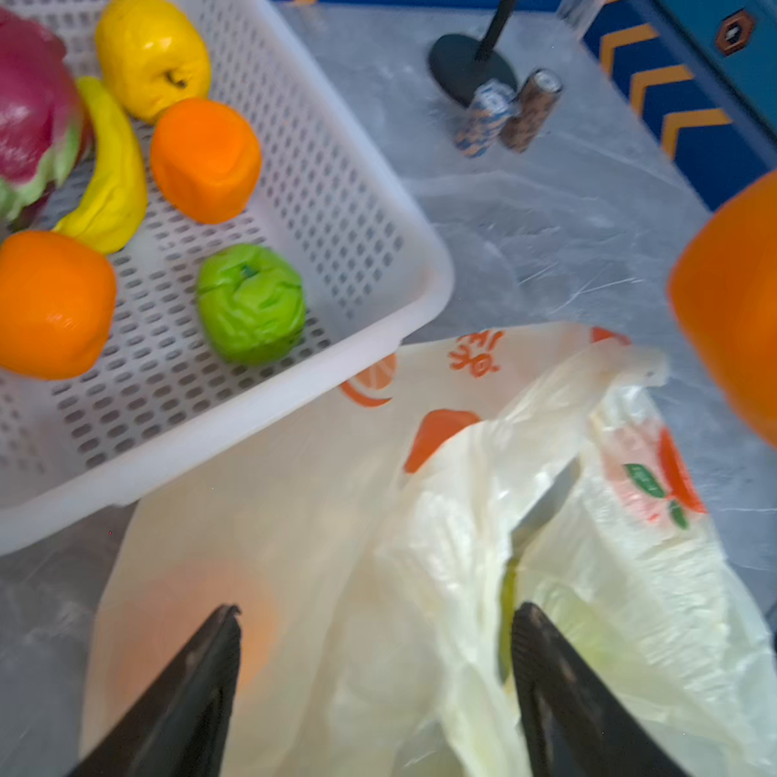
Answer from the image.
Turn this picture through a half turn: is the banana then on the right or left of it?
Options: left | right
right

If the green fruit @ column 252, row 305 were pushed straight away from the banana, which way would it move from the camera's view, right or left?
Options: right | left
right

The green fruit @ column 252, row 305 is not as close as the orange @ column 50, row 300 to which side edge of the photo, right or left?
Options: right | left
left

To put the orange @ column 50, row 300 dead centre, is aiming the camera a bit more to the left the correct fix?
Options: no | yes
yes

